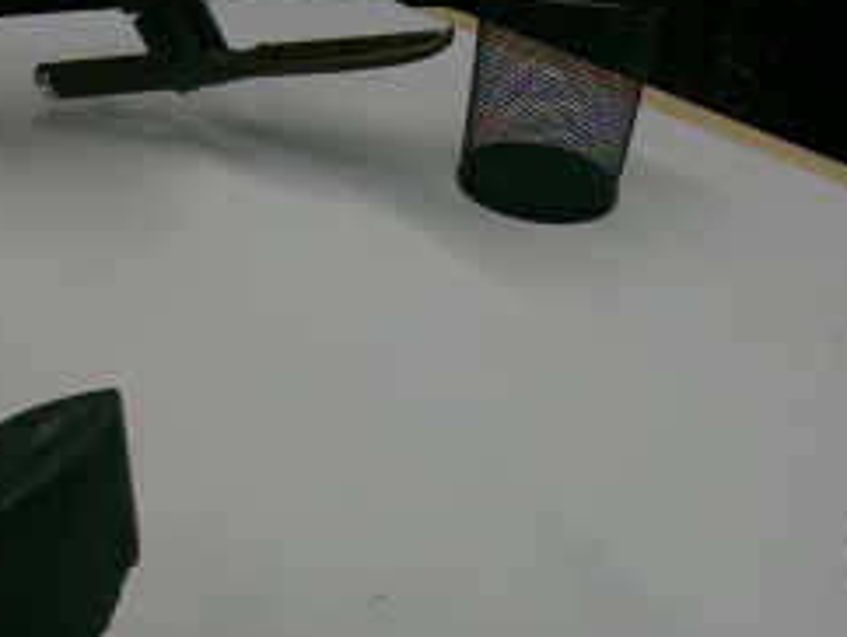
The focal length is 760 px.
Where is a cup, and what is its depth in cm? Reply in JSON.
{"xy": [568, 12], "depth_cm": 30.6}
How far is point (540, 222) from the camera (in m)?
0.362
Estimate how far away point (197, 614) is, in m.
0.183
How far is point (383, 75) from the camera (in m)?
0.507
